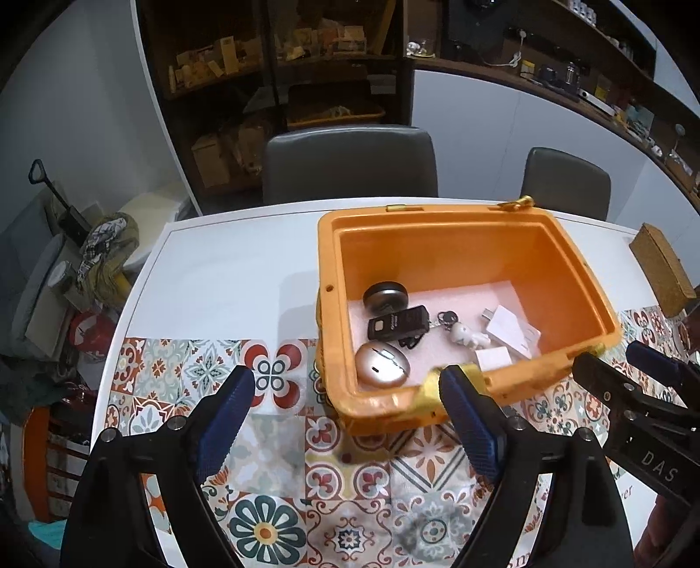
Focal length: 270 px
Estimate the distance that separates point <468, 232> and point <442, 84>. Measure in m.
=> 0.665m
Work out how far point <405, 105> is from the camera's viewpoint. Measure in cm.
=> 68.3cm
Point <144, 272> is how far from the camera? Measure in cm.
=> 43.2cm
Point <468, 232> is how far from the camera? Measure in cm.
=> 27.4cm
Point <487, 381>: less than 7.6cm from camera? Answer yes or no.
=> no
